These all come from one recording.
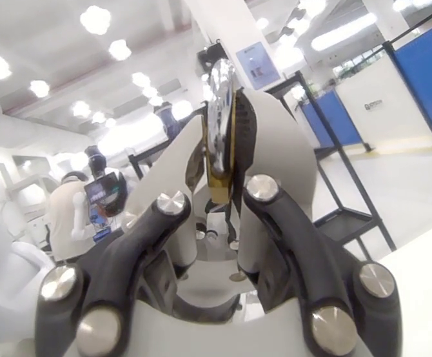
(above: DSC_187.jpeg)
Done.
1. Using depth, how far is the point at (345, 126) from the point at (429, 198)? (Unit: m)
2.23 metres
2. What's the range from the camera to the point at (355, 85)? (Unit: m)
3.43 metres
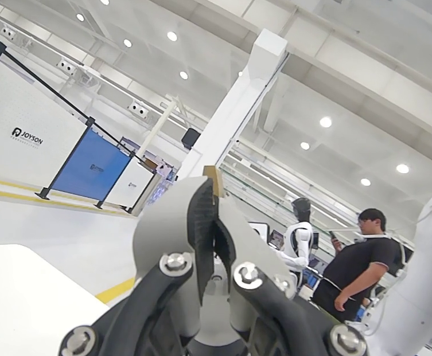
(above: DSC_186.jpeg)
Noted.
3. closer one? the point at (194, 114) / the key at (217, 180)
The key at (217, 180)
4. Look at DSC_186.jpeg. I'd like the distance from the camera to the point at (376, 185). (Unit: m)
7.05 metres
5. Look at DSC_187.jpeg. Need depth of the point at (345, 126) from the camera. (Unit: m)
4.13 metres
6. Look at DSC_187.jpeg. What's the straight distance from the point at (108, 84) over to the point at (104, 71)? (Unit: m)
0.49 metres
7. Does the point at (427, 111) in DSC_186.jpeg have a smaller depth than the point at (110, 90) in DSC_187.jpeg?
Yes
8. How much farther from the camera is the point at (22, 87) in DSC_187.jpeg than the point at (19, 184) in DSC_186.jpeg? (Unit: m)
3.01 metres
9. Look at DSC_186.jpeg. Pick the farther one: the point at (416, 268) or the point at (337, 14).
The point at (337, 14)
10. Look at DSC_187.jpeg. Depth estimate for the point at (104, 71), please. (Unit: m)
6.80 metres
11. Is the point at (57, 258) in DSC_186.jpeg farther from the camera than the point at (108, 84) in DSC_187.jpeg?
No
